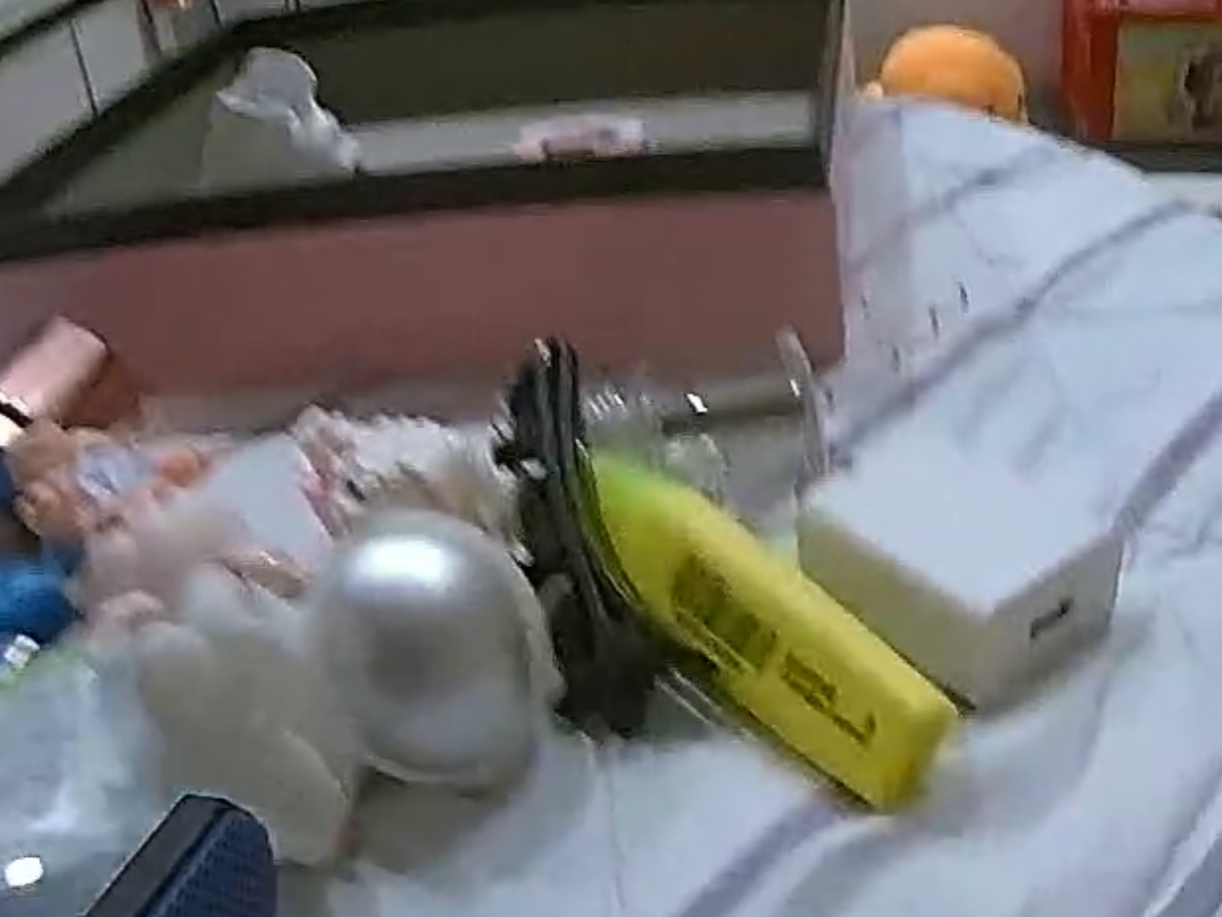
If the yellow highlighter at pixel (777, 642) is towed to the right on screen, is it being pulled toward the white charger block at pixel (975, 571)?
yes
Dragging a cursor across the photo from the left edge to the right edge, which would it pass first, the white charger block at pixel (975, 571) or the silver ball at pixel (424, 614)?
the silver ball
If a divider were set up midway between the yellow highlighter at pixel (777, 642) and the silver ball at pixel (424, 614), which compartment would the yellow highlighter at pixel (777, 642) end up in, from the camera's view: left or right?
right
